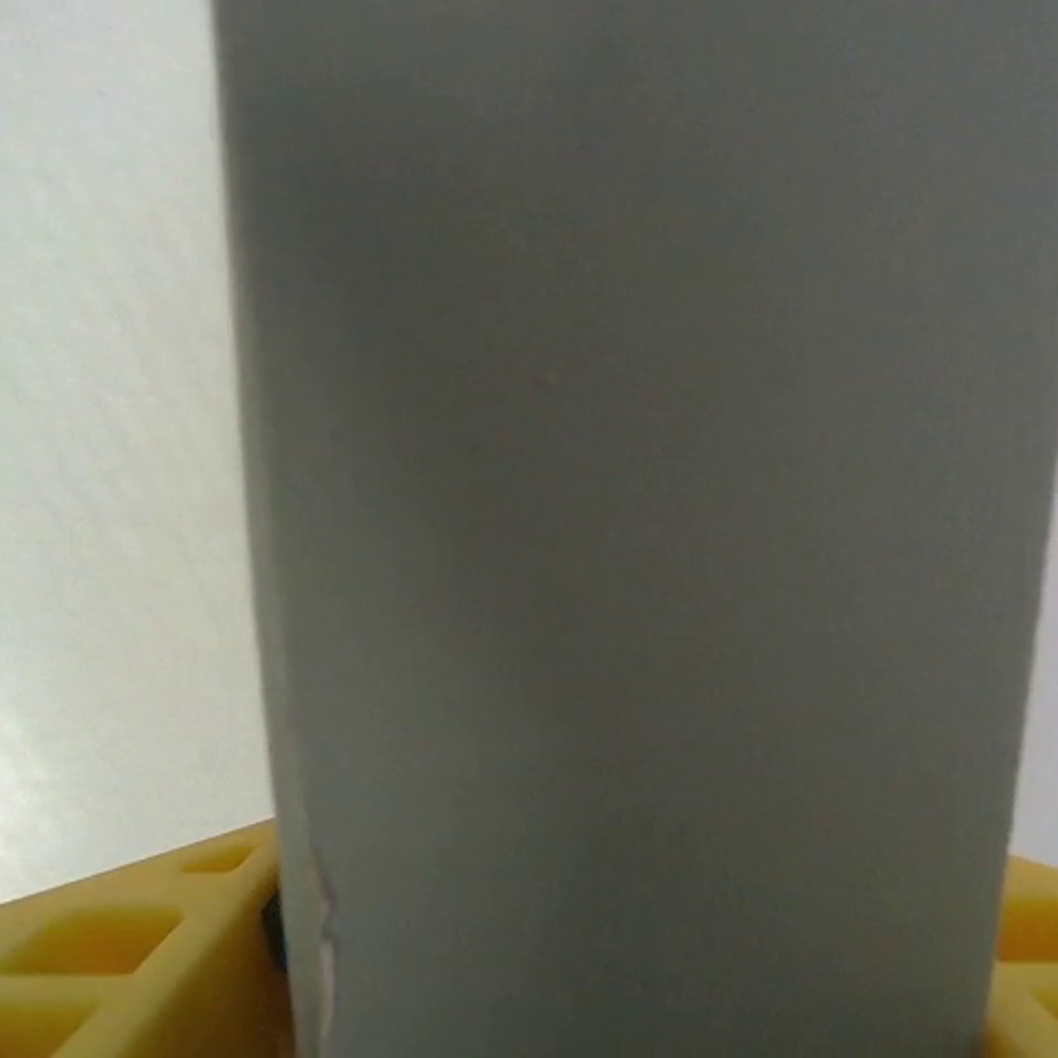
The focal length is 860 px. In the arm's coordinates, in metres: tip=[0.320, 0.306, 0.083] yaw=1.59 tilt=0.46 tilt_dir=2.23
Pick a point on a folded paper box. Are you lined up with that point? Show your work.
Folded paper box: pixel (664, 510)
Going straight down, the gripper lands at: (438, 671)
Offset right in the image ≈ -0.009 m, ignoring height (the point only appears right of the landing spot because of the viewpoint)
Offset up in the image ≈ 0.045 m
Image right, in the arm's axes = (cos(yaw), sin(yaw)) = (cos(1.59), sin(1.59)) = (-0.019, 1.000)
Image up, in the arm's axes = (-sin(yaw), cos(yaw)) = (-1.000, -0.019)
Move = offset right × image right + offset up × image up = -0.009 × (-0.019, 1.000) + 0.045 × (-1.000, -0.019) = (-0.045, -0.010) m
Goal = tip + move = (0.320, 0.306) + (-0.045, -0.010) = (0.275, 0.296) m
Length of the move = √((-0.045)² + (-0.010)²) = 0.046 m
Lined up (within 0.02 m)? 0.046 ≥ 0.02, so no
